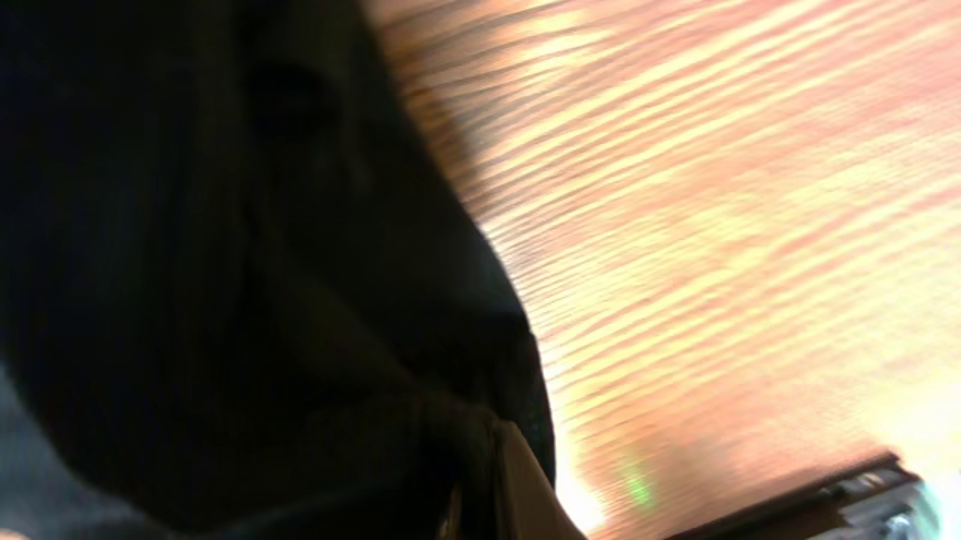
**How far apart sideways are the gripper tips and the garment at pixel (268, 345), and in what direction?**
left: 2.6 in

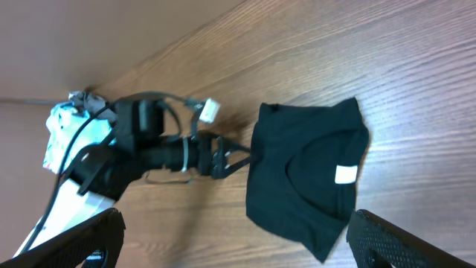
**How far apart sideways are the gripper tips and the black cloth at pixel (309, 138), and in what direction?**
right: 5.4 in

